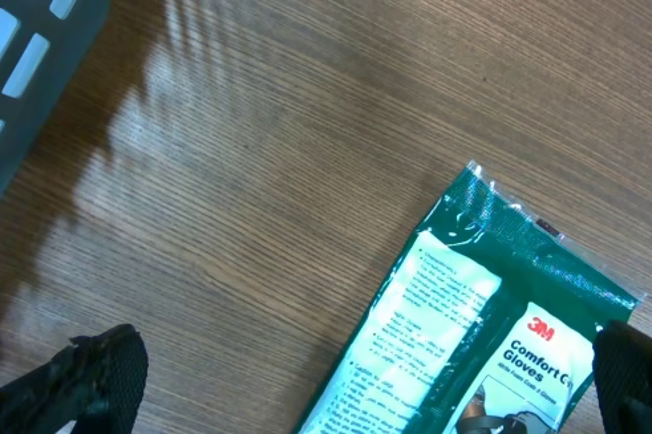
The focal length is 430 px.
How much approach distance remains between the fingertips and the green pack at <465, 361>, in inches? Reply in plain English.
Only counting the approach direction, the green pack at <465, 361> is forward of the fingertip plane by 3.9 inches.
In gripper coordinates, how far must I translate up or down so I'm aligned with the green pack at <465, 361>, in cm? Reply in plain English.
The TCP, moving up or down in the gripper's own frame to center on the green pack at <465, 361>, needs to go 11.1 centimetres down.
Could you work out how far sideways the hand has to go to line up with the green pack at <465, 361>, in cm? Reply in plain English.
The off-center distance of the green pack at <465, 361> from the gripper centerline is 5.2 centimetres right.
